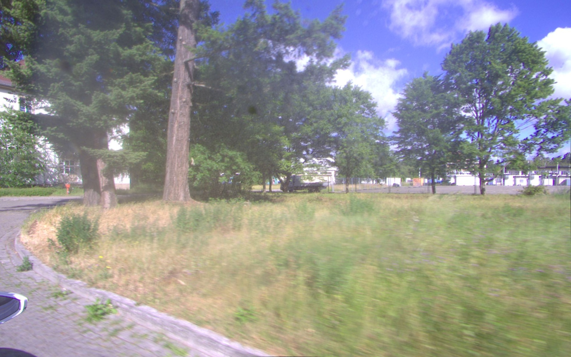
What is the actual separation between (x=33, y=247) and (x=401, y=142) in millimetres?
23431

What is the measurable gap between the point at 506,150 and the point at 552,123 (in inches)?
135

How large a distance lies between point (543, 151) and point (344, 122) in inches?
542

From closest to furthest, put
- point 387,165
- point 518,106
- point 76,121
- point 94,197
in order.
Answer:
point 76,121
point 94,197
point 518,106
point 387,165

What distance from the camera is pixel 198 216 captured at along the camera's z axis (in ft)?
24.7

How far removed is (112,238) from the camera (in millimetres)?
5865

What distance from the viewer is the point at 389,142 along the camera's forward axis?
25796 mm

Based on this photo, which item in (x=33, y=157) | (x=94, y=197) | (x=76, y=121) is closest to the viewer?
(x=76, y=121)

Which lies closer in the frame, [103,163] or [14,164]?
[103,163]

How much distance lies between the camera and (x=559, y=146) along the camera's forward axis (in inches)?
743

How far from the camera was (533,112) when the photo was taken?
17077 millimetres

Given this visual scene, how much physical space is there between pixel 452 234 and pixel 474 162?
1817 centimetres

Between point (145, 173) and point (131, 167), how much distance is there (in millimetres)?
50238

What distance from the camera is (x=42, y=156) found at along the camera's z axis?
106 ft

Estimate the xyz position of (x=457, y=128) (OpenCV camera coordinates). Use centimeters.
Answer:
(1309, -406, 2227)

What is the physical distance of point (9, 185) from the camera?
2811 cm

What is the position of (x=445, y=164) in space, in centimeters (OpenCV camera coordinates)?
(1357, -155, 2478)

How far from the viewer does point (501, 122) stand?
66.6ft

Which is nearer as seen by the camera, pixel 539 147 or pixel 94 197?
pixel 94 197

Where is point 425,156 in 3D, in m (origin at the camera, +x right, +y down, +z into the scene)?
(11.24, -2.09, 23.55)

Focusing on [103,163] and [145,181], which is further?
[145,181]

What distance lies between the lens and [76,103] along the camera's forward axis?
9.06 meters

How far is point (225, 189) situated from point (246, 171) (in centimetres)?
488
